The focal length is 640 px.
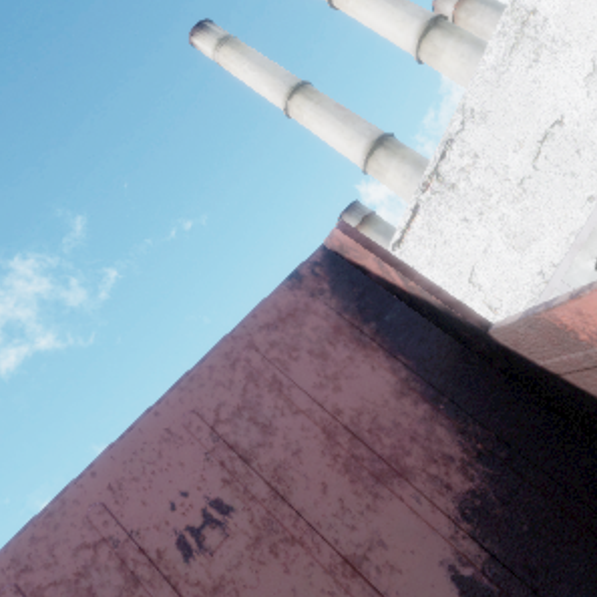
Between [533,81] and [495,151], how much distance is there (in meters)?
1.33

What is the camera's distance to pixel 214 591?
3250 millimetres

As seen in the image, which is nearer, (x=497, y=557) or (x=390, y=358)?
(x=497, y=557)

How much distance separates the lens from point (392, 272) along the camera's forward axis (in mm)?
3564

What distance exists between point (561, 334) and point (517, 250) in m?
8.13

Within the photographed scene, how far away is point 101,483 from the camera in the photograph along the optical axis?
3.57m

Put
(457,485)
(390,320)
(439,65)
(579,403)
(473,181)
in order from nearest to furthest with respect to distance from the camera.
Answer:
1. (579,403)
2. (457,485)
3. (390,320)
4. (473,181)
5. (439,65)

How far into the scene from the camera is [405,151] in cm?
3303

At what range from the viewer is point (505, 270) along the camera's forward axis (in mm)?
10648

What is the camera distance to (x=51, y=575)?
3411 mm

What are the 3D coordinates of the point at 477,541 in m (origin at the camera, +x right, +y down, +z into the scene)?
(0.84, 1.08, 3.13)

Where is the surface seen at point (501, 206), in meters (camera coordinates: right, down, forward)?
(3.41, -1.54, 10.31)

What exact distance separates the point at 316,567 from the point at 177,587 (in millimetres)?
609

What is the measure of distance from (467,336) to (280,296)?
1120 mm

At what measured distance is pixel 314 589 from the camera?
10.4ft

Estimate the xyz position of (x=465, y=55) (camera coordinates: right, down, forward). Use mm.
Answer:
(7954, -11605, 28454)

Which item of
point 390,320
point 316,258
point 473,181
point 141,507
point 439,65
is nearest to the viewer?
point 141,507

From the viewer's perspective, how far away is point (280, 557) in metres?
3.26

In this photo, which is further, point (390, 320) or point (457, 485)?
point (390, 320)

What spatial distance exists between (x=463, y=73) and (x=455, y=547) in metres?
29.2

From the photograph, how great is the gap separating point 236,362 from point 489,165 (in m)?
7.76

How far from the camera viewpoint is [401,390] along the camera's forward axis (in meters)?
3.52

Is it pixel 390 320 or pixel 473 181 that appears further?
pixel 473 181
